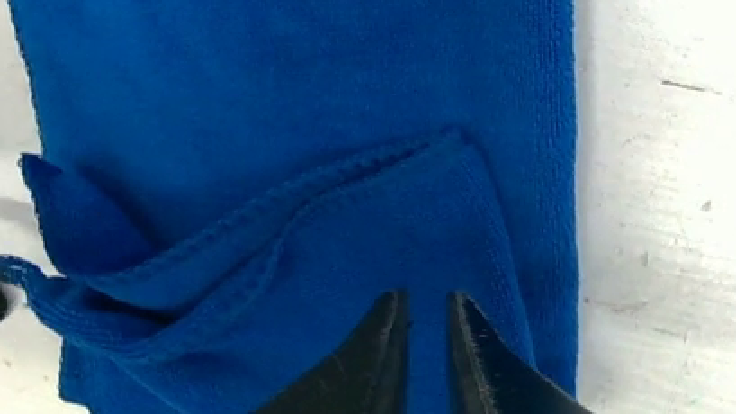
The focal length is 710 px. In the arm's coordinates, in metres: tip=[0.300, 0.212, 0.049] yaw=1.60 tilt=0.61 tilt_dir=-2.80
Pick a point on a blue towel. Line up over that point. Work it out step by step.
Blue towel: at (292, 0)
Where the gripper would land: (450, 263)
Gap right in the image ~ -0.039 m
Gap up in the image ~ 0.062 m
Image right, in the arm's axes = (cos(yaw), sin(yaw)) = (cos(1.60), sin(1.60)) = (-0.029, 1.000)
Image up, in the arm's axes = (-sin(yaw), cos(yaw)) = (-1.000, -0.029)
Move = gap right * image right + gap up * image up = -0.039 * (-0.029, 1.000) + 0.062 * (-1.000, -0.029) = (-0.061, -0.041) m
New position = tip + move = (0.300, 0.212) + (-0.061, -0.041) = (0.239, 0.171) m
Length of the move = sqrt((-0.061)**2 + (-0.041)**2) = 0.073 m
Lined up before moving (within 0.02 m)? 0.073 >= 0.02, so no
